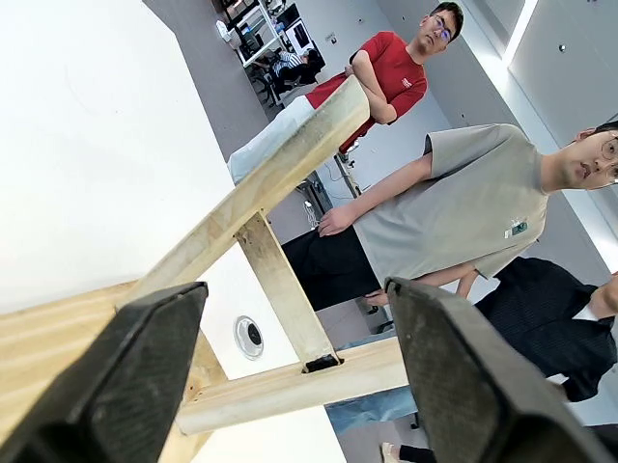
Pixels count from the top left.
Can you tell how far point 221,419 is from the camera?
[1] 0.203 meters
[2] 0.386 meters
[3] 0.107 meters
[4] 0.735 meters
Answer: 1
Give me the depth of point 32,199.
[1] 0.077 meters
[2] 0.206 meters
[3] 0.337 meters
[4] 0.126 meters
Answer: 2
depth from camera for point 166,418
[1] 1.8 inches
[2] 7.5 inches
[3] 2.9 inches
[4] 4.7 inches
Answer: 3
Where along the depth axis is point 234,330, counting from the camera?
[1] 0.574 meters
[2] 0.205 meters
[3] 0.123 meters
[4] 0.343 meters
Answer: 4
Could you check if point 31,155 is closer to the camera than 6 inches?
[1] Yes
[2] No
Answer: 2
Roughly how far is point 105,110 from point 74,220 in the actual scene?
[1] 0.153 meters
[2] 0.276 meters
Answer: 1
